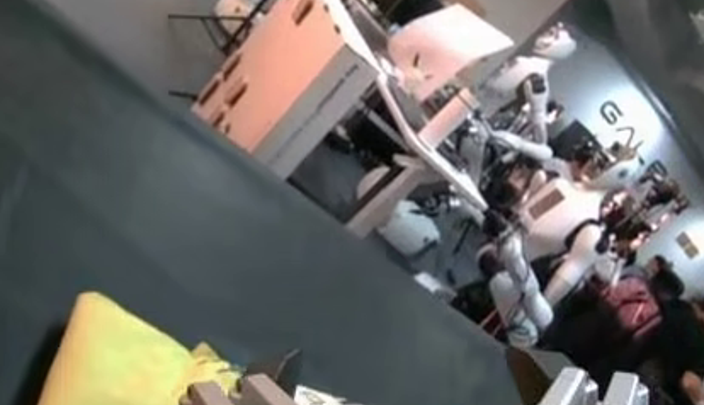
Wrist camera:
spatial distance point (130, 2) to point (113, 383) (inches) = 121.3
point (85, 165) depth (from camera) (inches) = 17.2
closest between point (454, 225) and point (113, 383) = point (113, 383)
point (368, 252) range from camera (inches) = 28.6
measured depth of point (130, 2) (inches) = 117.0
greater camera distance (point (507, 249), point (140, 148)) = point (507, 249)
